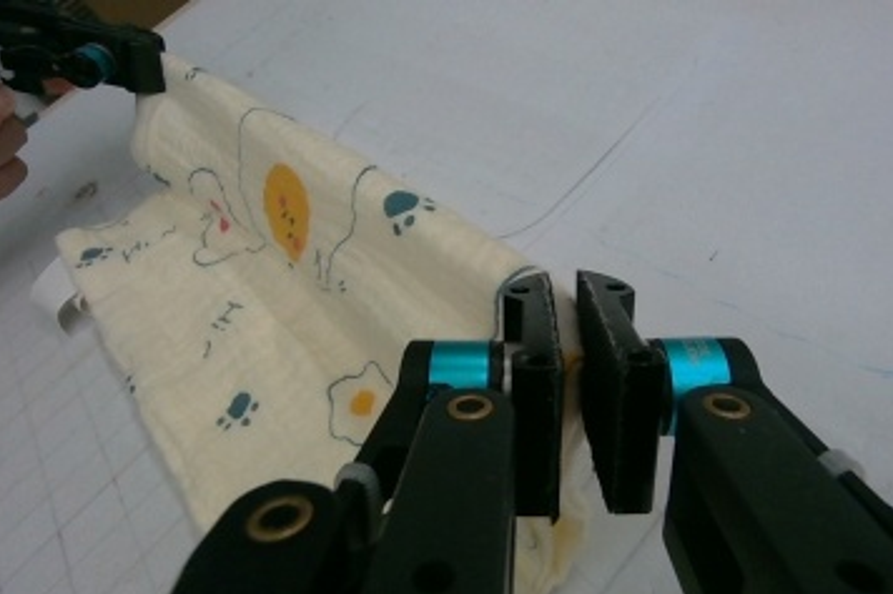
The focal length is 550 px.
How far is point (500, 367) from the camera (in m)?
0.083
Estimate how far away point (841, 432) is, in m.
0.131
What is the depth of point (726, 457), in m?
0.060
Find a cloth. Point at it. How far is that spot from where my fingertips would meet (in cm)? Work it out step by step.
Where the fingertips would meet: pixel (549, 332), depth ≈ 11.2 cm
Cloth: pixel (264, 284), depth ≈ 23.0 cm
Ahead = object depth − fingertip depth = 23.0 − 11.2 = 11.8 cm
Right of the fingertips ≈ -11.1 cm
Down from the fingertips ≈ -1.3 cm
Total distance = √(ahead² + right² + down²) = √(11.8² + (-11.1)² + (-1.3)²) = 16.3 cm
